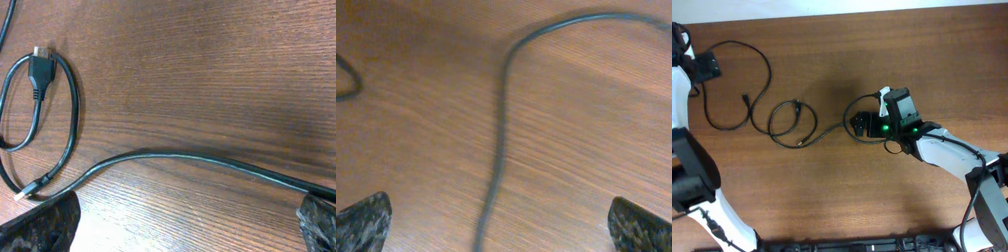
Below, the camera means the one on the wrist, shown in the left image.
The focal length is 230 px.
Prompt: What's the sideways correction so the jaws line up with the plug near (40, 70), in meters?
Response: 0.151 m to the left or so.

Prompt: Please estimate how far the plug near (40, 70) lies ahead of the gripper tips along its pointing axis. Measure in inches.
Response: 6.0 in in the pointing direction.

